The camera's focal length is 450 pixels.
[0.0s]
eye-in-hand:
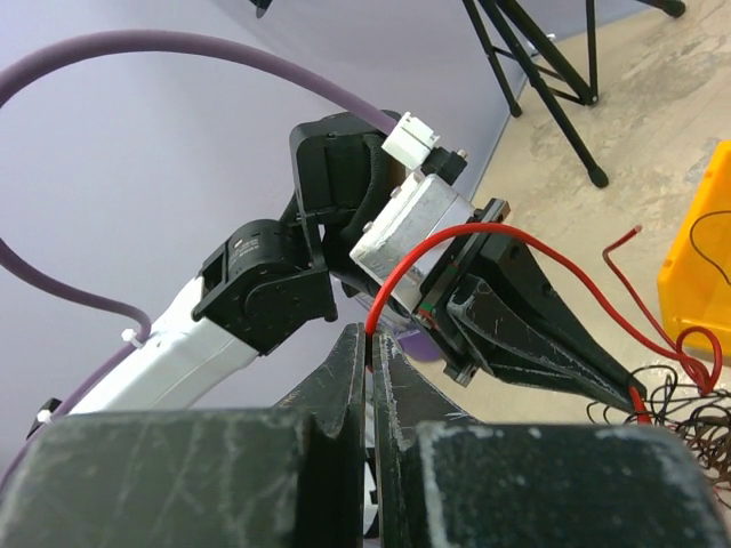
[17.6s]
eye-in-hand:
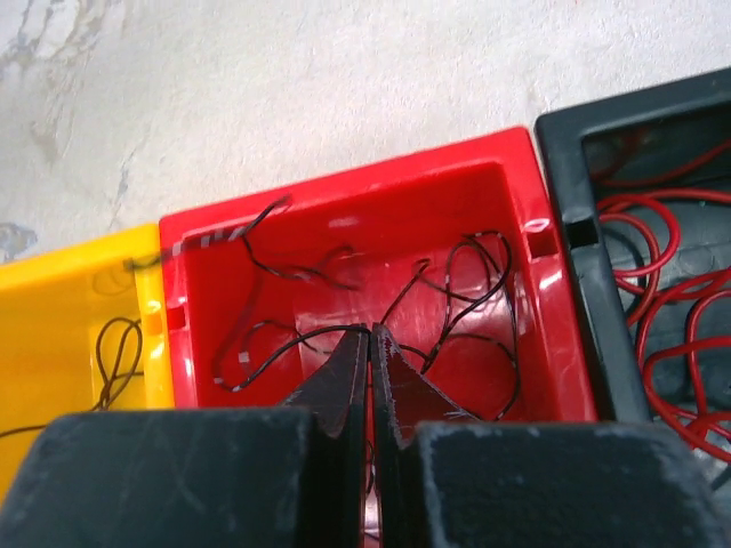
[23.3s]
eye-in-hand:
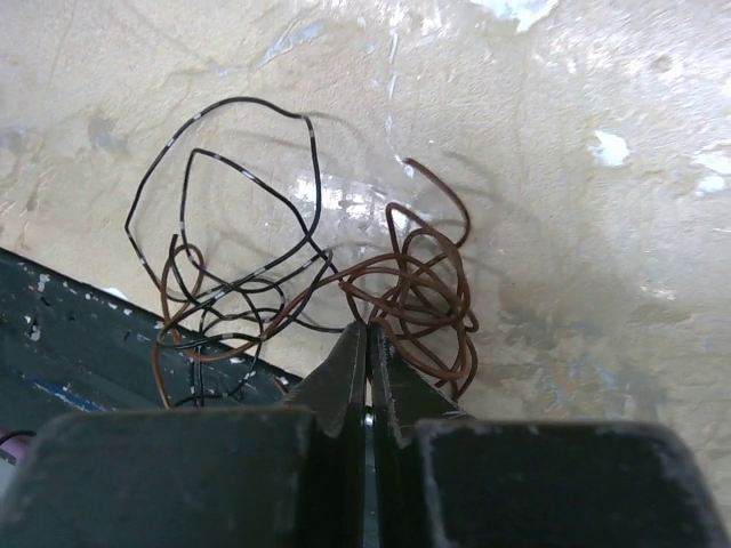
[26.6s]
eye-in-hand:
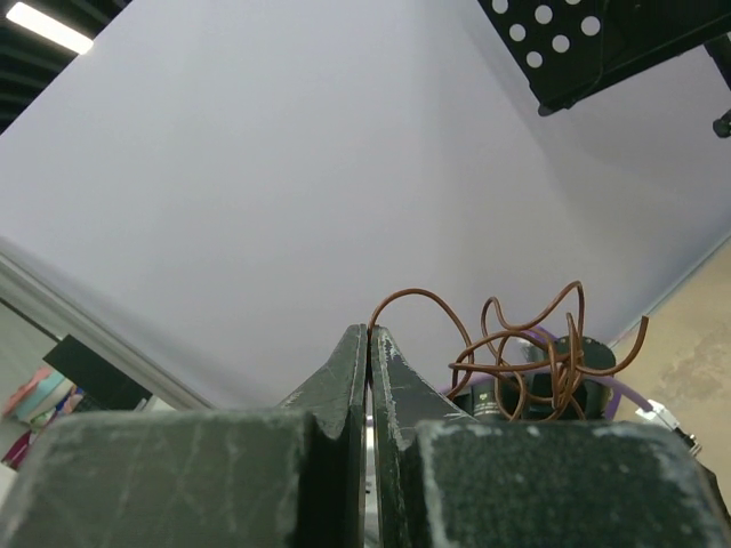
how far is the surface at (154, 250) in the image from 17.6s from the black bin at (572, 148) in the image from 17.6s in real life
Straight line: 130 millimeters.
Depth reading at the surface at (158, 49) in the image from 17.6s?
The depth is 259 millimeters.
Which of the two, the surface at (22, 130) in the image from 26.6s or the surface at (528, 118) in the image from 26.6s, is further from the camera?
The surface at (528, 118) in the image from 26.6s is deeper.
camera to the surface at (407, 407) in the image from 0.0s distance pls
Maybe 79 millimeters.
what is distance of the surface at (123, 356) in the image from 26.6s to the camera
Around 703 millimeters.
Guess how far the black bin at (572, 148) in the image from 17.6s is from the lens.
Looks like 117 millimeters.
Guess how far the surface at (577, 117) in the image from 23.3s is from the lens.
The camera is 120 millimeters from the surface at (577, 117) in the image from 23.3s.
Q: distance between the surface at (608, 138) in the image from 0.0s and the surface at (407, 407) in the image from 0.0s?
About 642 millimeters.
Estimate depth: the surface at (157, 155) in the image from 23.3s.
About 173 millimeters.
